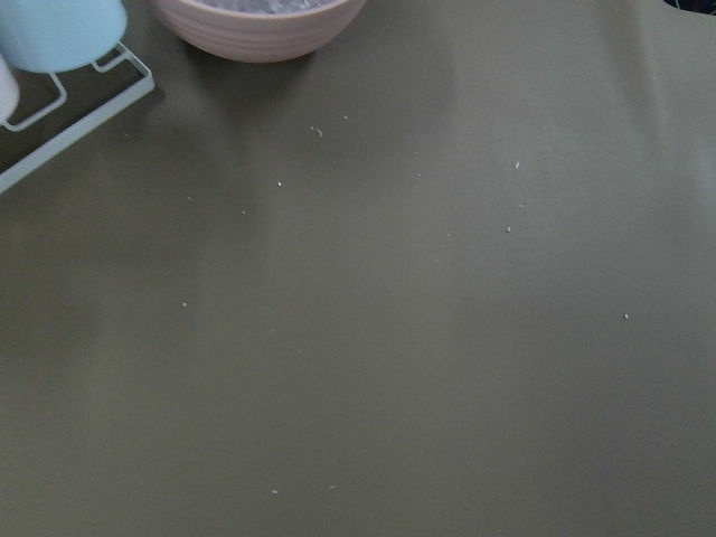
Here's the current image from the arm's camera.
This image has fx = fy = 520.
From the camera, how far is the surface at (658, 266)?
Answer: Approximately 42.5 cm.
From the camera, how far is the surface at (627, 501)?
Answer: Approximately 36.0 cm.
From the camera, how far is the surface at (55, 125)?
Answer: Approximately 36.6 cm.
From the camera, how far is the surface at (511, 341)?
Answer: Approximately 38.1 cm.
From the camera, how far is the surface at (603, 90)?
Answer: Approximately 47.2 cm.
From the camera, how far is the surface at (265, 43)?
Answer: Approximately 34.2 cm.
